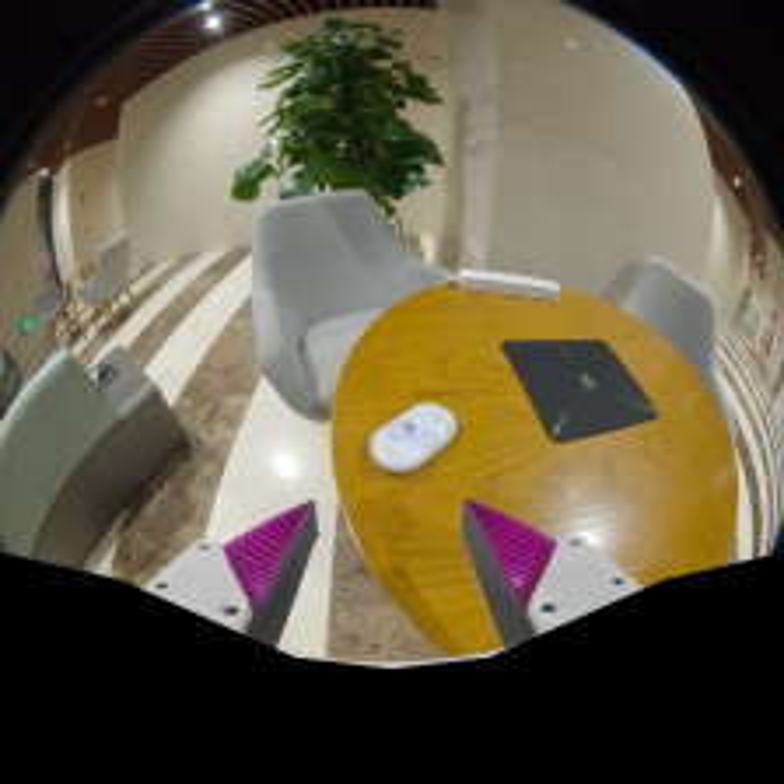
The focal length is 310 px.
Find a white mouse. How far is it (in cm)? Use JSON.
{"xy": [407, 442], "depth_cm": 30.5}
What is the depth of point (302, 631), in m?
0.71
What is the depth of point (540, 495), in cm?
28.2
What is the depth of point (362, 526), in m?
0.26
